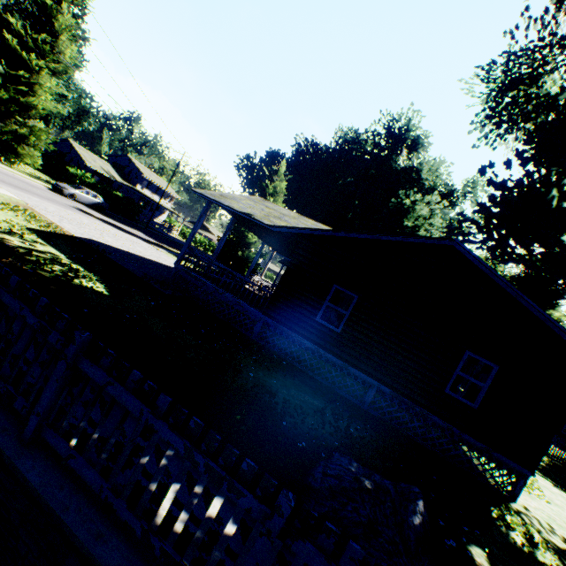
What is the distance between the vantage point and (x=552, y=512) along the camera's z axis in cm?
980

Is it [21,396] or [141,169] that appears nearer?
[21,396]

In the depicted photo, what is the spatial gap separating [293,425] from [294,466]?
988mm

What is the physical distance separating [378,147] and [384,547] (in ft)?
196

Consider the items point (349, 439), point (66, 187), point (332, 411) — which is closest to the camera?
point (349, 439)

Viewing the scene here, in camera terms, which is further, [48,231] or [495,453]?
[48,231]

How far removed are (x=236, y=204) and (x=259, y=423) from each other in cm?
993

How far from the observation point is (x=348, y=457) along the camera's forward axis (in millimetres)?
5723

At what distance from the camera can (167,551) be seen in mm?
2369

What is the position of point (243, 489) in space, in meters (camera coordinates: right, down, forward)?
(-0.32, 1.67, 2.29)

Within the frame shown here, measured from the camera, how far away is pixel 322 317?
21.0m

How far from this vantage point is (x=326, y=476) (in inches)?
201

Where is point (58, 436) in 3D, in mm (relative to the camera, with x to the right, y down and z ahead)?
(-2267, 1551, 2861)

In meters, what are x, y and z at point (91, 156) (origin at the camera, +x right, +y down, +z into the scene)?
(-32.62, -21.62, 48.22)

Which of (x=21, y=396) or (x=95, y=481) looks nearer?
(x=95, y=481)

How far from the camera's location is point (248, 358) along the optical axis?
9.15 metres

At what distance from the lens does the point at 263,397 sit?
6941 millimetres

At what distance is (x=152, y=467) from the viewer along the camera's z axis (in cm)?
255

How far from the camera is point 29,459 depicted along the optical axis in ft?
9.18

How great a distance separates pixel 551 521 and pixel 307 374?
8705mm

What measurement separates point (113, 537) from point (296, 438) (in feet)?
13.2

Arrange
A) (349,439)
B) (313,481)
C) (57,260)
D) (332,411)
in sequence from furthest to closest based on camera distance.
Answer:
(57,260) > (332,411) > (349,439) > (313,481)

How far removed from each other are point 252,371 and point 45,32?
119ft
